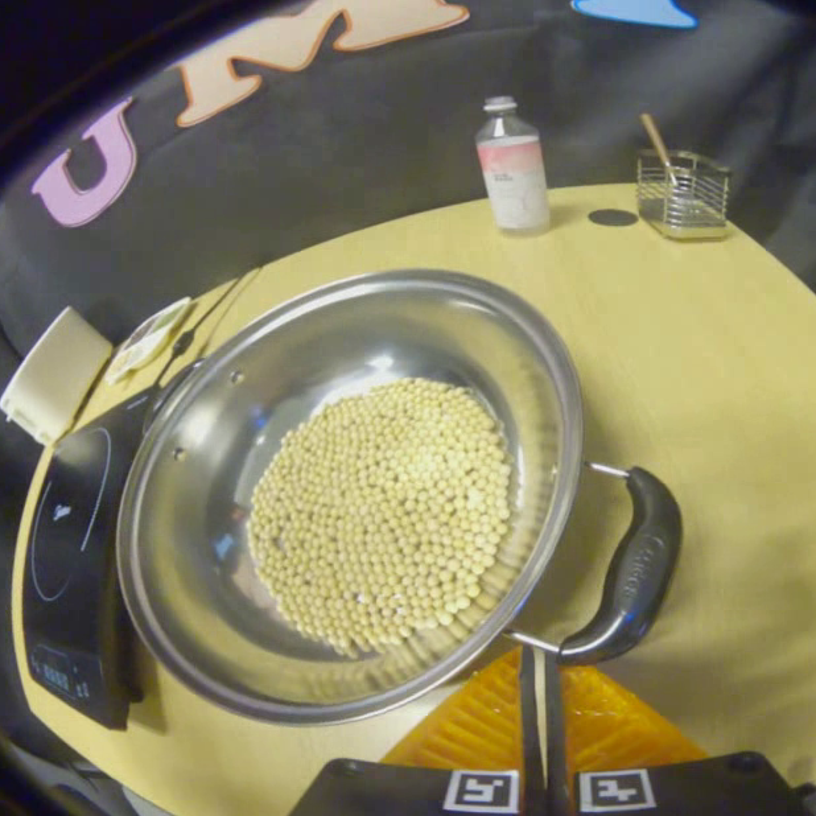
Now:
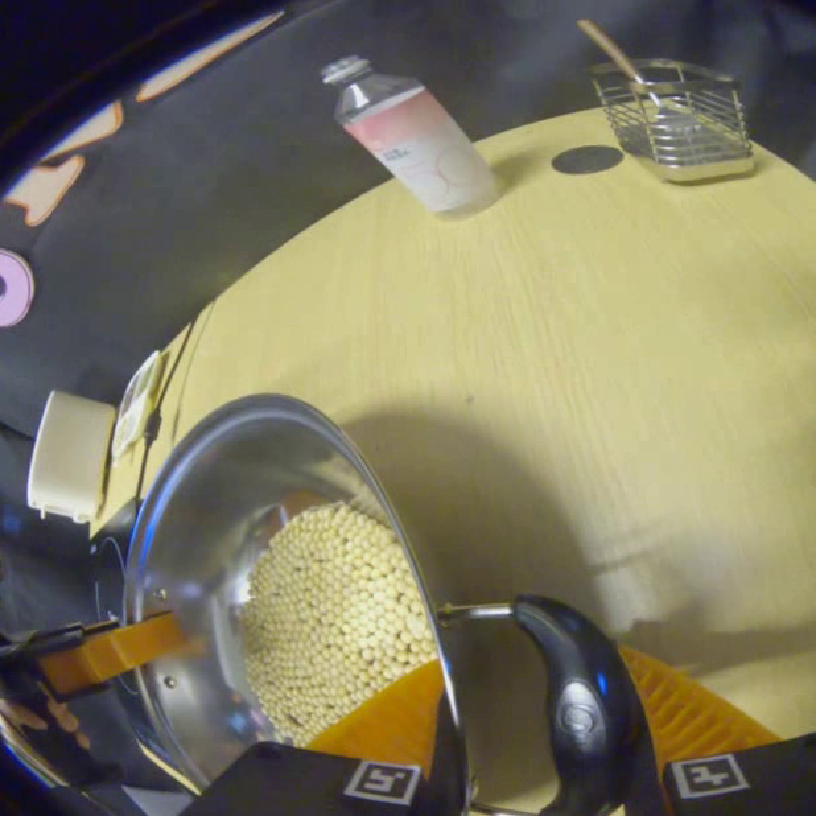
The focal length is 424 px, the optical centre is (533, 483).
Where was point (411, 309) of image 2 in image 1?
hidden
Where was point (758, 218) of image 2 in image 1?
[723, 264]
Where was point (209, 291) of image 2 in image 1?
[258, 259]
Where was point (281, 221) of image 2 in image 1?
[355, 213]
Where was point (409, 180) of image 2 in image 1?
[499, 199]
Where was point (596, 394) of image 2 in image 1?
[621, 334]
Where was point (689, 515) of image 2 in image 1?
[687, 397]
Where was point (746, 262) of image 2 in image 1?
[714, 284]
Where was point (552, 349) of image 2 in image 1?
[590, 311]
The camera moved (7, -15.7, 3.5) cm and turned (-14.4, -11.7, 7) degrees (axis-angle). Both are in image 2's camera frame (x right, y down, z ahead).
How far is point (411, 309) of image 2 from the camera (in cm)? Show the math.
In image 1: hidden, so can't triangulate
Depth by eye ~ 26.1 cm
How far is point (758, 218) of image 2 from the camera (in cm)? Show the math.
In image 1: (723, 264)
Lens distortion: too large to triangulate
Depth by eye ~ 19.4 cm
